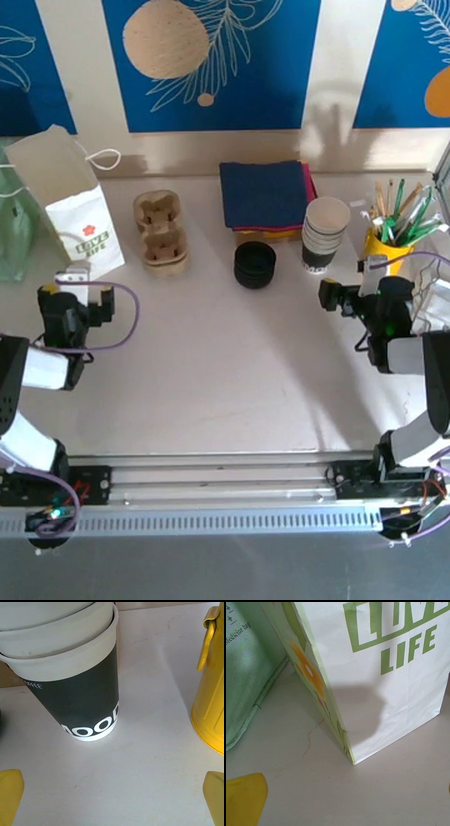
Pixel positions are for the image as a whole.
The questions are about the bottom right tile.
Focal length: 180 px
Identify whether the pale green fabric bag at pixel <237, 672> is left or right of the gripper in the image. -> left
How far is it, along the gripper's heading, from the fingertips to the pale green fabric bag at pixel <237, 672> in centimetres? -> 14.6 cm
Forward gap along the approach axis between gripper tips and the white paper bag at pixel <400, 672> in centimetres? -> 5.2 cm
